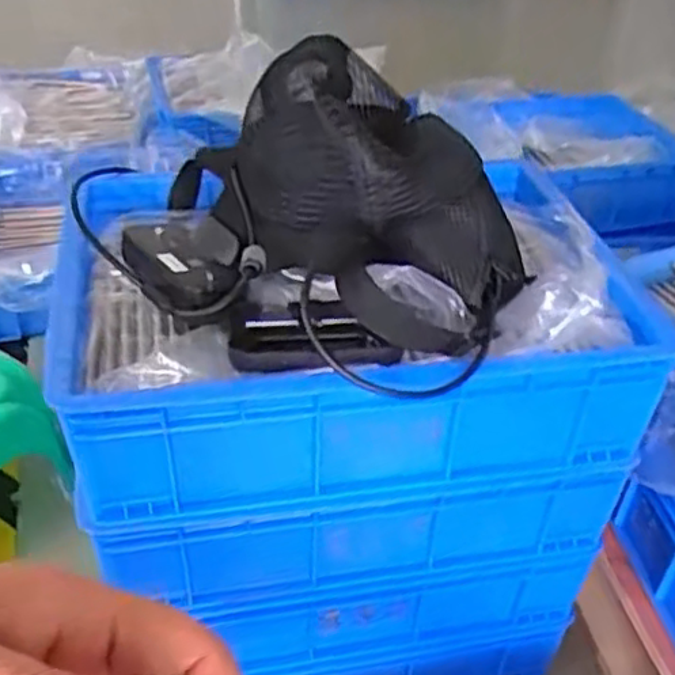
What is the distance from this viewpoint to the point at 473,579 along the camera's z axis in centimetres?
62.1

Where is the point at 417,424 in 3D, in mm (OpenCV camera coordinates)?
(52, 56, 502)

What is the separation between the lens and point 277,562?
565 mm

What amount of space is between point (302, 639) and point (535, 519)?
0.709ft

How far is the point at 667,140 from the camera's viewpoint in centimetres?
128.8

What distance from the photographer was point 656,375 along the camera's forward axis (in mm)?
521

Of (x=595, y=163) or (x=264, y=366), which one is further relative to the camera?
(x=595, y=163)

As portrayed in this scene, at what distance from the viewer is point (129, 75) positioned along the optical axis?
60.30 inches

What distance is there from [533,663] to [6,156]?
3.582 ft

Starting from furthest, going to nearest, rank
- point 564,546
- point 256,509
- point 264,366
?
1. point 564,546
2. point 256,509
3. point 264,366

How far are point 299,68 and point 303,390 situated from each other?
0.229 meters

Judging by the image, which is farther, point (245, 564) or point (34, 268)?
point (34, 268)

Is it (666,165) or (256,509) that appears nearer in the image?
(256,509)

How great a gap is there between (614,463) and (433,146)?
0.856ft

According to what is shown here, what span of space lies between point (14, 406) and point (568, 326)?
591 millimetres

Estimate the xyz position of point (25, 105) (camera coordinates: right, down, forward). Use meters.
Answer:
(-0.552, -0.407, 1.477)

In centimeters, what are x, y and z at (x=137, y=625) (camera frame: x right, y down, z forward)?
(-4.8, 6.9, 18.4)

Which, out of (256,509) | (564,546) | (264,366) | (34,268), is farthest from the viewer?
(34,268)

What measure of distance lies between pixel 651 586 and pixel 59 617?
644mm

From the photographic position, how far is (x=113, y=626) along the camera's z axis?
0.182 meters

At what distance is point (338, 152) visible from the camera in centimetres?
49.2

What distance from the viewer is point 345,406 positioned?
48.2cm

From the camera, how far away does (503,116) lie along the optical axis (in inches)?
53.97
